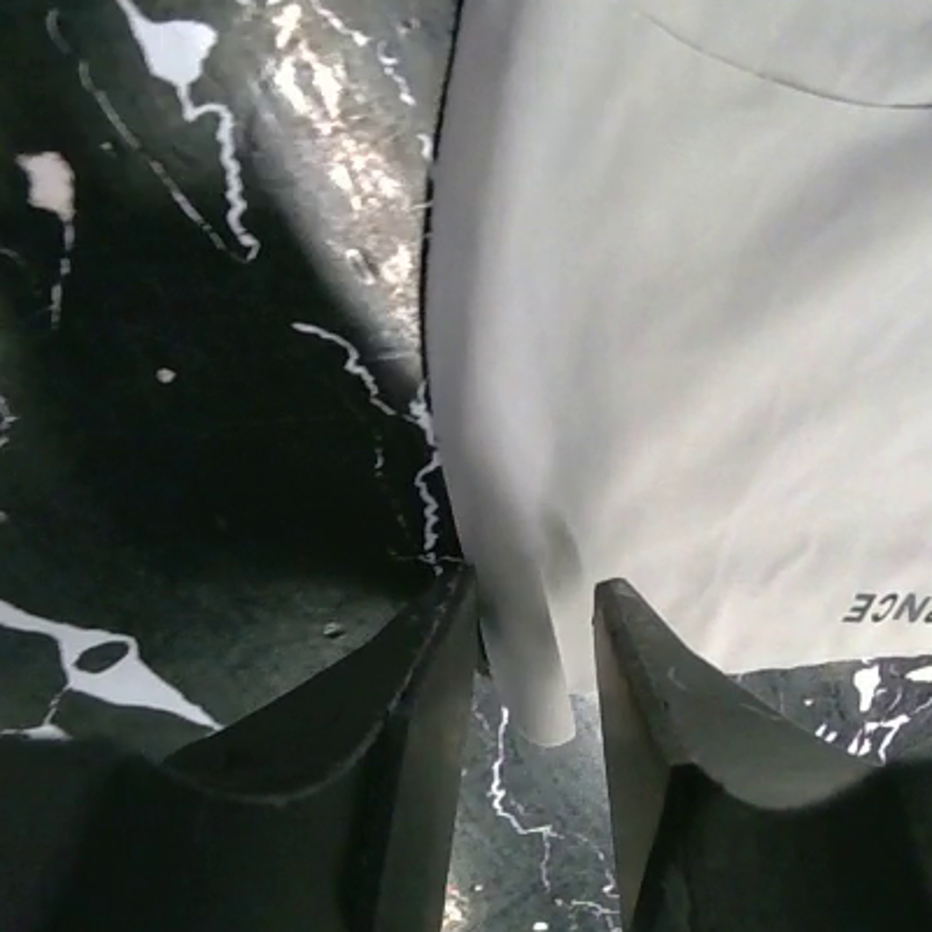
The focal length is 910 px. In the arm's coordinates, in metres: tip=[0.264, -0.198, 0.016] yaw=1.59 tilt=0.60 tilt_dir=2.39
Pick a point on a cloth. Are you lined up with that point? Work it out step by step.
Cloth: pixel (853, 259)
Spot straight below the gripper: (522, 588)
Gap right in the picture ≈ 0.063 m
Gap up in the picture ≈ 0.049 m
Picture right, in the arm's axes = (cos(yaw), sin(yaw)) = (cos(1.59), sin(1.59)) = (-0.019, 1.000)
Picture up, in the arm's axes = (-sin(yaw), cos(yaw)) = (-1.000, -0.019)
Move = gap right × picture right + gap up × picture up = 0.063 × (-0.019, 1.000) + 0.049 × (-1.000, -0.019) = (-0.050, 0.062) m
New position = tip + move = (0.264, -0.198) + (-0.050, 0.062) = (0.214, -0.136) m
Length of the move = √((-0.050)² + 0.062²) = 0.080 m
Lined up (within 0.02 m)? 0.080 ≥ 0.02, so no
